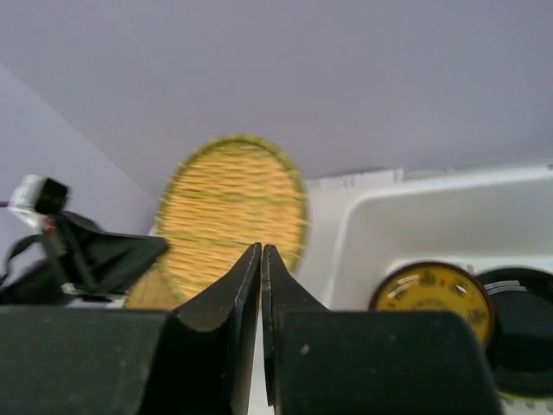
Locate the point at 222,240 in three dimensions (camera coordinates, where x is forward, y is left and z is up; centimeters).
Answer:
(31.8, 5.1, -2.6)

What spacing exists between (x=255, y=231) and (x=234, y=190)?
48 millimetres

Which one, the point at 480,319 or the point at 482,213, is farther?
the point at 482,213

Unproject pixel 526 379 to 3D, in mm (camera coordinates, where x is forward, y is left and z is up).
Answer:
(349, -260, -174)

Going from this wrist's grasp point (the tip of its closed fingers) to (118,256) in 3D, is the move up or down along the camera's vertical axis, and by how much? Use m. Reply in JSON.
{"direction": "down", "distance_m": 0.029}

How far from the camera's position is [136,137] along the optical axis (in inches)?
35.08

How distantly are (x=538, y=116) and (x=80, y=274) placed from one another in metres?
0.69

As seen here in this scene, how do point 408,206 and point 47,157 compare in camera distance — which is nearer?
point 408,206

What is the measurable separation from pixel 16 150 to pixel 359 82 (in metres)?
0.80

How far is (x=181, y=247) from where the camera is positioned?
34.3 centimetres

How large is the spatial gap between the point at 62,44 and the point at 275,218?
0.71 m

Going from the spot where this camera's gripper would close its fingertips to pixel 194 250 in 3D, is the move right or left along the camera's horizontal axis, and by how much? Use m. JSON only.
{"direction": "left", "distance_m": 0.074}

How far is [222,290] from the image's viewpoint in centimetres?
9.3

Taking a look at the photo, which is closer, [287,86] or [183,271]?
[183,271]

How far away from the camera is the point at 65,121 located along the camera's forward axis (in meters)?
0.90

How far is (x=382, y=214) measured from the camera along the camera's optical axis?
48.2 cm

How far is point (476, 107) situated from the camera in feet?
1.84

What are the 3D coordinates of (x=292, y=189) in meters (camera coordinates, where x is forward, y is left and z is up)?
(0.297, -0.014, 0.020)

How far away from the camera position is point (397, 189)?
0.45 meters

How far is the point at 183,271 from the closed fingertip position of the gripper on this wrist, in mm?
206

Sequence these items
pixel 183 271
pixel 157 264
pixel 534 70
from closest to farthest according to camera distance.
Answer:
pixel 183 271
pixel 157 264
pixel 534 70

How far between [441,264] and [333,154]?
1.215 ft

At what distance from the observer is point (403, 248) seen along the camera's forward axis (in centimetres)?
52.9

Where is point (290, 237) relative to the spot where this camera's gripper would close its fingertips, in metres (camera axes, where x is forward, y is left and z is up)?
(0.140, -0.018, -0.004)

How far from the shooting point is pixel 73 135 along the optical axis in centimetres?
91.4

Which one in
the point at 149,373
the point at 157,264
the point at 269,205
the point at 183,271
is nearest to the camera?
the point at 149,373

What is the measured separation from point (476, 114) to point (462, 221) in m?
0.23
